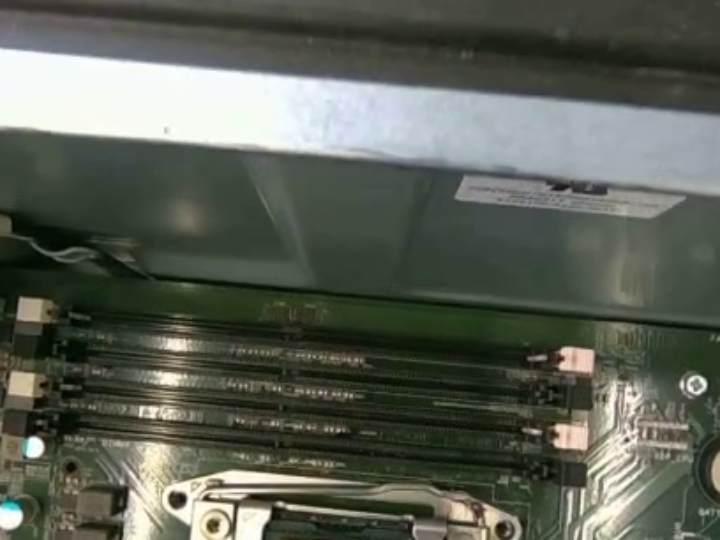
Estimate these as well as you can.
[request] Which of the spot at column 645, row 309 and the spot at column 311, row 223 is the camera farther from?
[reply] For the spot at column 645, row 309 versus the spot at column 311, row 223, the deeper object is the spot at column 645, row 309.
[request] Please identify which of the spot at column 166, row 223 and the spot at column 456, row 491 is nearest the camera.
[reply] Of the spot at column 166, row 223 and the spot at column 456, row 491, the camera is closer to the spot at column 166, row 223.
[request] How far back from the lens is the spot at column 235, row 487?
[reply] From the viewpoint of this photo, the spot at column 235, row 487 is 0.193 metres away.
[request] i need the depth for the spot at column 212, row 246
[reply] Along the camera's viewing axis, the spot at column 212, row 246 is 0.173 metres out.
[request] Looking at this photo, what's the depth of the spot at column 99, row 382?
[reply] The spot at column 99, row 382 appears at a camera distance of 0.198 metres.
[request] Could you tell me how far apart the spot at column 311, row 223 and the spot at column 212, row 246 really are?
[reply] The real-world distance between the spot at column 311, row 223 and the spot at column 212, row 246 is approximately 0.051 metres.
